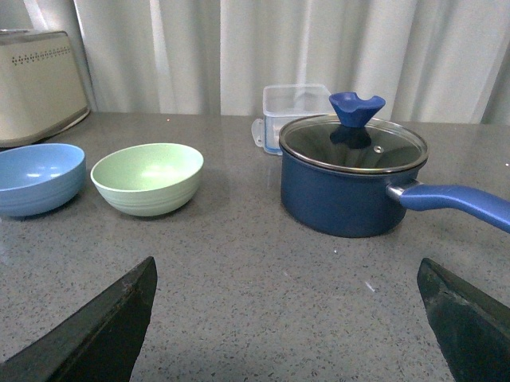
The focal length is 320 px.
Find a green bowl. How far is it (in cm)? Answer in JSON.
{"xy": [151, 179], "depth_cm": 43.5}
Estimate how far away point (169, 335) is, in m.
0.246
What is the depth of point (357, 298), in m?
0.276
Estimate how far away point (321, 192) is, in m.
0.327
